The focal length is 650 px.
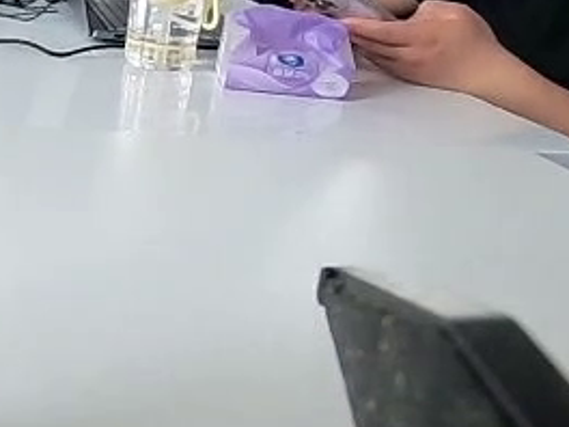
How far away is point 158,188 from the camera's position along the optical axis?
38.6 centimetres

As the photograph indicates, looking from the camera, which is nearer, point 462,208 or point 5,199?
point 5,199

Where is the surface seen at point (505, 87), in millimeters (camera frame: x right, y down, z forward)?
(218, -128, 758)

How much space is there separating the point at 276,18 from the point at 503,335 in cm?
62.0

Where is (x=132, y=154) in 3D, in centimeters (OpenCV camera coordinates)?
(-10.0, -4.0, 42.9)

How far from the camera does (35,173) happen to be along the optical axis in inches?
14.59

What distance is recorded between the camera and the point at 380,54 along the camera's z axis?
0.753 meters

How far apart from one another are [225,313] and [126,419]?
3.11 inches

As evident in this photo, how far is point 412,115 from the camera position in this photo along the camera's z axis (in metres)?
0.669

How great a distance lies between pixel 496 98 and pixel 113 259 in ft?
1.862

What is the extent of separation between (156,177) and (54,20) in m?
0.530

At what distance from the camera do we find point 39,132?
17.16 inches

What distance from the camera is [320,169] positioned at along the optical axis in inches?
18.53

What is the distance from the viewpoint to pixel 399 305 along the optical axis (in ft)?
0.282

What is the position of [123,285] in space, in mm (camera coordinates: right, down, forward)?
(-69, 31, 277)

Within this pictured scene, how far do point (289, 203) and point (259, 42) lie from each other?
29.0 centimetres

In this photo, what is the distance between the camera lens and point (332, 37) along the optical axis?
67.0 cm

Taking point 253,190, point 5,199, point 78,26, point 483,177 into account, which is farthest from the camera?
point 78,26

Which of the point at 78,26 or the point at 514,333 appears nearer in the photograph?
the point at 514,333

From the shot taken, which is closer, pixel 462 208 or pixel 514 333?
pixel 514 333

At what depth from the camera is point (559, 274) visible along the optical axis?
0.380 m

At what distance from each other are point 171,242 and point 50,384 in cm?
12.6

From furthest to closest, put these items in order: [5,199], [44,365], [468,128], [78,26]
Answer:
[78,26]
[468,128]
[5,199]
[44,365]
